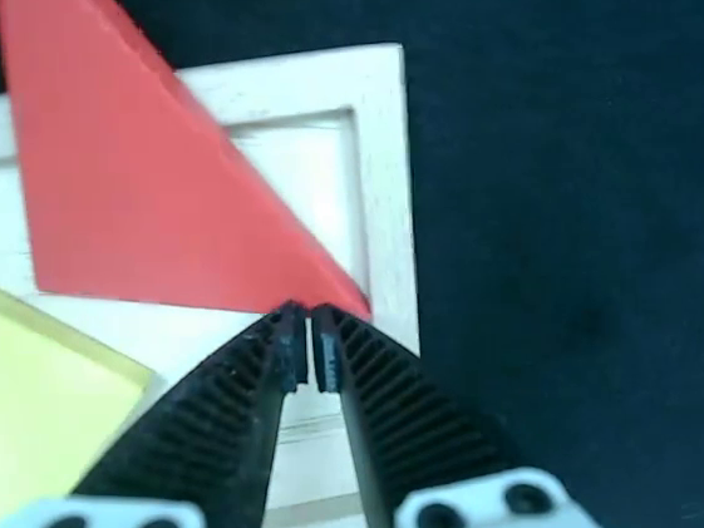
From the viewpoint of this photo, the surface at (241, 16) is 11 cm away.
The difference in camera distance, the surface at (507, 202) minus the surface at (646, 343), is -2 cm.
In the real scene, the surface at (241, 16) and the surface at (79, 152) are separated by 4 cm, point to point.
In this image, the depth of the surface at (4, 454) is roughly 14 cm.
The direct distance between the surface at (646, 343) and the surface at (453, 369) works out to 5 cm.
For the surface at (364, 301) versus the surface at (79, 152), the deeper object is the surface at (364, 301).
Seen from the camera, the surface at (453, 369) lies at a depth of 15 cm.
